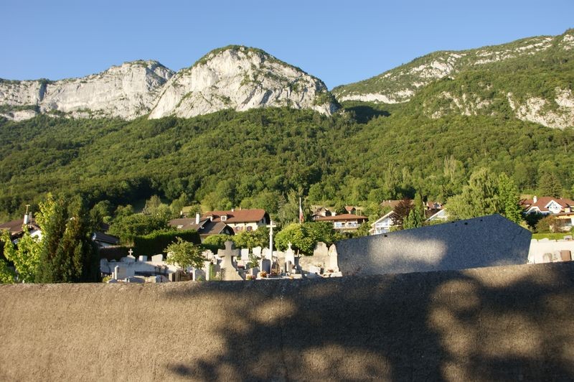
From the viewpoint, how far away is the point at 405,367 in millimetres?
3410

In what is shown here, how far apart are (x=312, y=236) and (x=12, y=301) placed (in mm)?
36749

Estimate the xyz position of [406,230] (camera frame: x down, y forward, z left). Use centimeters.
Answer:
(53, 641, -161)

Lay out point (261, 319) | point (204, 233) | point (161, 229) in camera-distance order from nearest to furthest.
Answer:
point (261, 319), point (161, 229), point (204, 233)

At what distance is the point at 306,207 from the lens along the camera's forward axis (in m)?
75.6

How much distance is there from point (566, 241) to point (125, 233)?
35298 mm

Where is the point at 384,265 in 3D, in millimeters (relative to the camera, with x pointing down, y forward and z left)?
(981, 6289, -1285)

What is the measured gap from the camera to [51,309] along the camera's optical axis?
4691 millimetres

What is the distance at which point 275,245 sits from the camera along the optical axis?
41438mm

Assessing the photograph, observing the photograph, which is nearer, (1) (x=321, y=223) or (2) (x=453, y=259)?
(2) (x=453, y=259)

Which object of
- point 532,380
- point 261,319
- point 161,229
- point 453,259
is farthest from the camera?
point 161,229

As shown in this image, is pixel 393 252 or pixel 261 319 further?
pixel 393 252

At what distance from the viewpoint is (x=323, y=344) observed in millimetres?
3633

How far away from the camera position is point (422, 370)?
3369mm

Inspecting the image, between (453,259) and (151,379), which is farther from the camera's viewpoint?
(453,259)

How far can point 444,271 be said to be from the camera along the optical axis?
3.53 metres

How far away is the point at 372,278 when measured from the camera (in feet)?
12.0

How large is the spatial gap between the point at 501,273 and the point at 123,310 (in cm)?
321

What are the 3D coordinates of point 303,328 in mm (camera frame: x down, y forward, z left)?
(1072, 3713, -126)

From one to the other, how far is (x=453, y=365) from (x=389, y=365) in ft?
1.42

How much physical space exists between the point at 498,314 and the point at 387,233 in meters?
3.27

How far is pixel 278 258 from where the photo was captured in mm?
29828

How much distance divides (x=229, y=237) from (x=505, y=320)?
44.3 m
